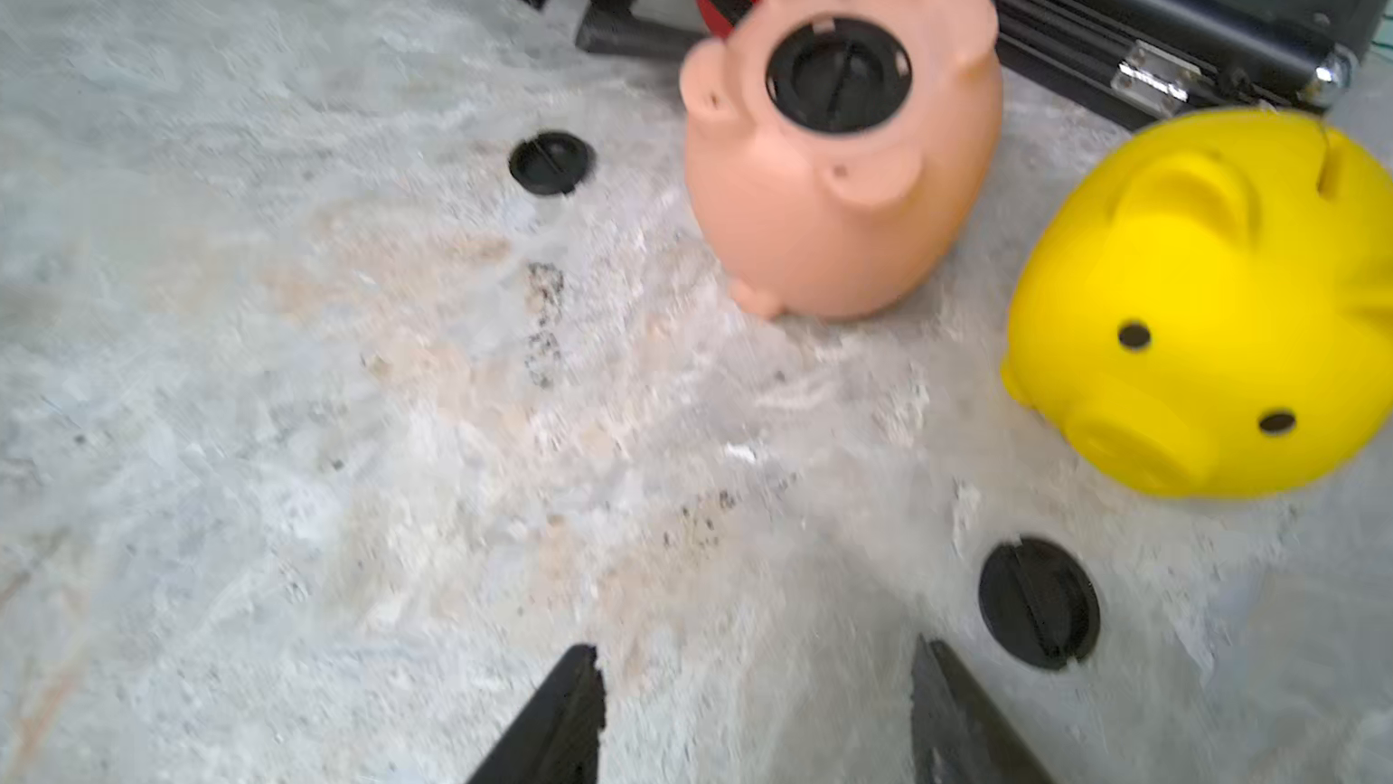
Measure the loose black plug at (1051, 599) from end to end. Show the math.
Physical size ≈ 3.8 cm
Edge pixels: (985, 622), (1093, 586)
Size in pixels = √((1093 - 985)² + (622 - 586)²) = 114 px
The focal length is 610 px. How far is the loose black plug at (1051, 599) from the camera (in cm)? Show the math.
Depth = focal length · physical size / size in pixels = 610 · 3.8 / 114 = 20.3 cm
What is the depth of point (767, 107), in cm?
18.0
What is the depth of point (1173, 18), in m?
0.270
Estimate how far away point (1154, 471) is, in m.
0.171
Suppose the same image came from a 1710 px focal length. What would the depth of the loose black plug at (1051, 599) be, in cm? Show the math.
Depth = focal length · physical size / size in pixels = 1710 · 3.8 / 114 = 57.0 cm
